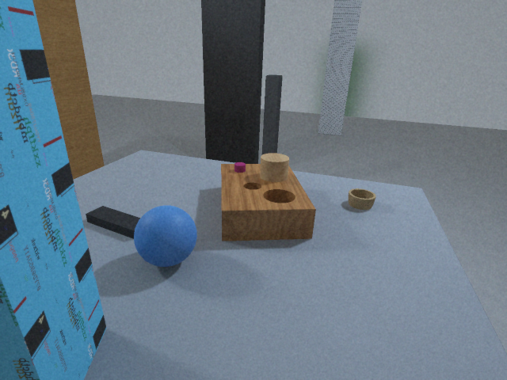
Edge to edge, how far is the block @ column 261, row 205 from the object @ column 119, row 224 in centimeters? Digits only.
8.1
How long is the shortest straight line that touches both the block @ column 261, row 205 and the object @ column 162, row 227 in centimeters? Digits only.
3.2
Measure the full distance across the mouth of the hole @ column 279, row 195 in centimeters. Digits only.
3.8
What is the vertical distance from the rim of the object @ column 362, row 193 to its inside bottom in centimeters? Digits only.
1.5
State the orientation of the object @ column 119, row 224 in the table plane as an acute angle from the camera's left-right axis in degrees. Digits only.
26
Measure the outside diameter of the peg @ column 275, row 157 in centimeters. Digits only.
3.7
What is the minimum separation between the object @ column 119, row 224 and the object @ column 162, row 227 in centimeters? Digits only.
3.1
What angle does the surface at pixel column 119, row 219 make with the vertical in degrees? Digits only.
90
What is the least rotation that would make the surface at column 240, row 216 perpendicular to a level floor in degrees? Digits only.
0
